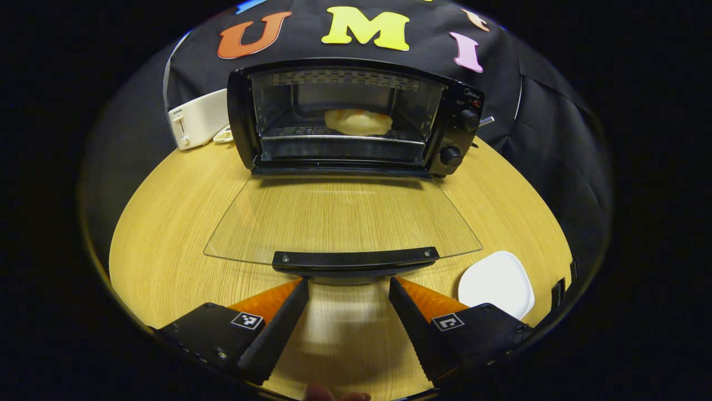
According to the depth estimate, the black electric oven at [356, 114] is 20.4 cm from the camera.
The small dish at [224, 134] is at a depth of 32.8 cm.
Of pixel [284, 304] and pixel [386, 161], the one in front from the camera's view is pixel [284, 304].
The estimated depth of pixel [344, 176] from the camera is 23.2 cm.
